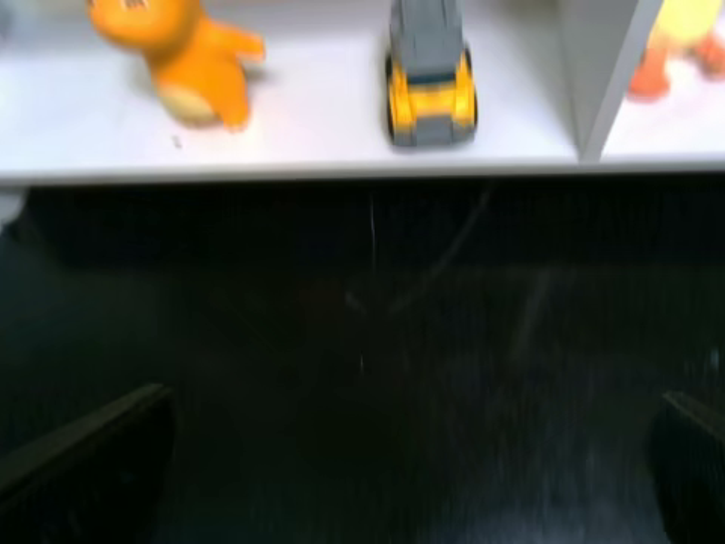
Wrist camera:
Input: how far away is the surface at column 32, row 133 from the surface at column 678, row 265
Output: 0.545 m
Input: Relative to the surface at column 32, row 133, how far back does the surface at column 3, row 257 sit?
Output: 0.063 m
Input: Estimate, in the real 3D scene, the distance from the surface at column 307, row 121 to the surface at column 3, row 257.
Output: 0.331 m
Input: Depth-wise, the surface at column 221, row 64 or the surface at column 53, row 443: which comes first?
Output: The surface at column 53, row 443
